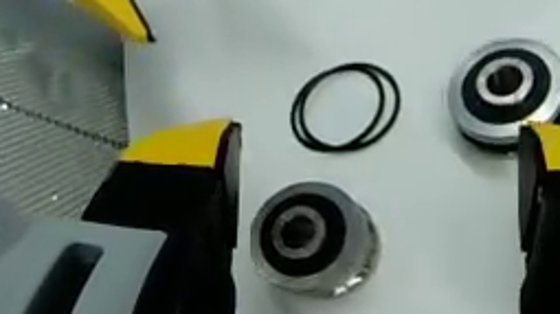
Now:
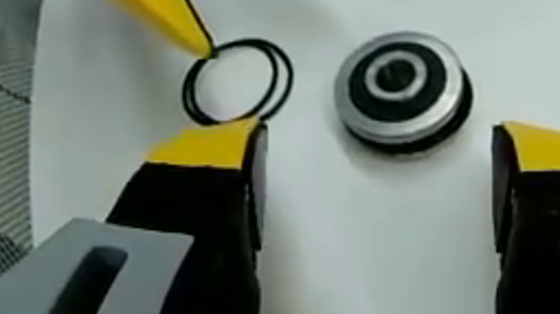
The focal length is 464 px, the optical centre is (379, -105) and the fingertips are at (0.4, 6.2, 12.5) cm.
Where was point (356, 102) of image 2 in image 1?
[471, 108]
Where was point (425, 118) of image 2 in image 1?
[535, 117]
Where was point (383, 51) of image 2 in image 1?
[490, 59]
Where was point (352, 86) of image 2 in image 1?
[465, 95]
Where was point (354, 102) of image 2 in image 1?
[468, 109]
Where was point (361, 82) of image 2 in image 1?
[473, 90]
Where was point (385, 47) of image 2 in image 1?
[491, 55]
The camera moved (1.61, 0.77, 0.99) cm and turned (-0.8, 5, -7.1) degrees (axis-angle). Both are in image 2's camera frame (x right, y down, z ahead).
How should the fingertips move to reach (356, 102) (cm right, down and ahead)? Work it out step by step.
In image 1: (471, 108)
Lens distortion: too large to triangulate
Estimated depth ≈ 13.4 cm
Right of the camera ≈ -0.7 cm
Down from the camera ≈ 6.4 cm
From the fingertips = (right, down, depth) - fingertips = (-0.7, 6.4, 13.4) - (0.4, 6.2, 12.5) = (-1.1, 0.2, 0.9) cm
Is that point where the fingertips would close? maybe
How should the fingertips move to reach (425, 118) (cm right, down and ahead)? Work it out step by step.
In image 1: (535, 117)
Lens distortion: too large to triangulate
Estimated depth ≈ 12.4 cm
Right of the camera ≈ 1.4 cm
Down from the camera ≈ 6.5 cm
From the fingertips = (right, down, depth) - fingertips = (1.4, 6.5, 12.4) - (0.4, 6.2, 12.5) = (1.0, 0.3, -0.1) cm
Is that point where the fingertips would close? yes
